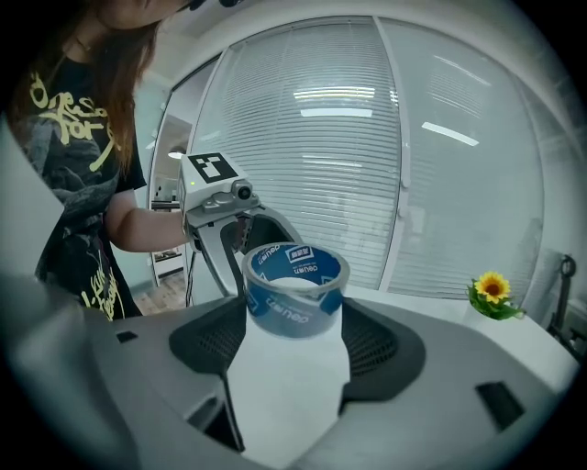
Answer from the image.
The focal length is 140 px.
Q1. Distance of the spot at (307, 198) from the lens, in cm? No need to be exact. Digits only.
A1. 51

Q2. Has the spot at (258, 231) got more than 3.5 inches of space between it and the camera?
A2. Yes

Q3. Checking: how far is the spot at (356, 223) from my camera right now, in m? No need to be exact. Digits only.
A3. 0.46

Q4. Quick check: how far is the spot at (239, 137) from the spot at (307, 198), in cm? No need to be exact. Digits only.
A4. 47

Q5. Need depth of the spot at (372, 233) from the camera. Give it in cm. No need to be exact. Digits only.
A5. 45

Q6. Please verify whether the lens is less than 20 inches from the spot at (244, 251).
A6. Yes

